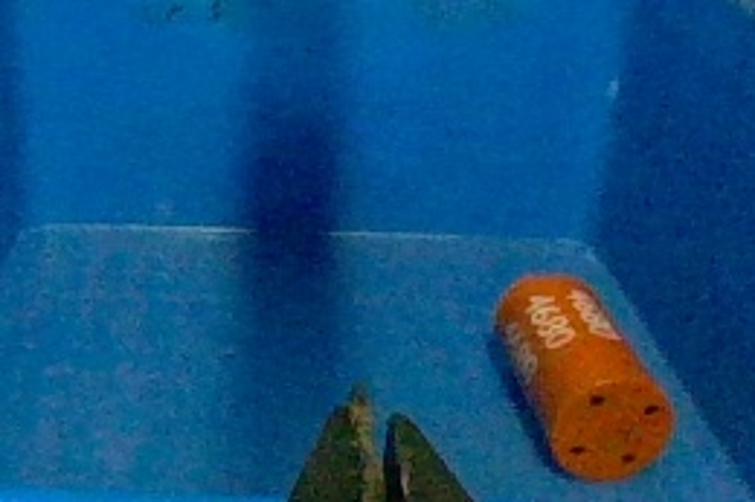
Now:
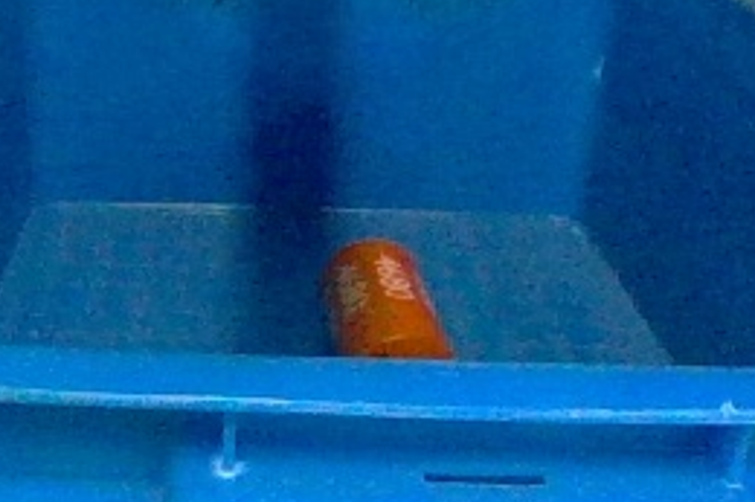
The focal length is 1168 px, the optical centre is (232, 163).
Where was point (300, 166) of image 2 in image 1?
[300, 188]
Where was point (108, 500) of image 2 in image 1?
out of view
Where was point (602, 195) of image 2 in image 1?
[617, 220]
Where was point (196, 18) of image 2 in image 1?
[191, 33]
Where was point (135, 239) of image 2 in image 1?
[126, 265]
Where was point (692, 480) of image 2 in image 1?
out of view
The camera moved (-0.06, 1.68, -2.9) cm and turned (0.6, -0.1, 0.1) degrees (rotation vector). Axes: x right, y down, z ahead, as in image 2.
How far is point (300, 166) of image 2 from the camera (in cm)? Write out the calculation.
Match in image 1: (300, 188)
Lens distortion: small
Corrected for the turn = (300, 188) rotated by (-0.6, 0.1, -0.1) degrees = (302, 200)
Shift in y = 200 - 166 = 34 px
Pixels from centre = 200 - 163 = 37 px
Depth = (focal length * move down - pixels from centre * move ahead) / shift = (1168 * 1.68 - 37 * (-2.9)) / 34 = (1962.24 - (-107.3)) / 34 = 2069.54 / 34 = 60.9 cm
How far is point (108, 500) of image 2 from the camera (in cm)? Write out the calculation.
Match in image 1: out of view, so can't triangulate
Depth by eye ≈ 19.4 cm
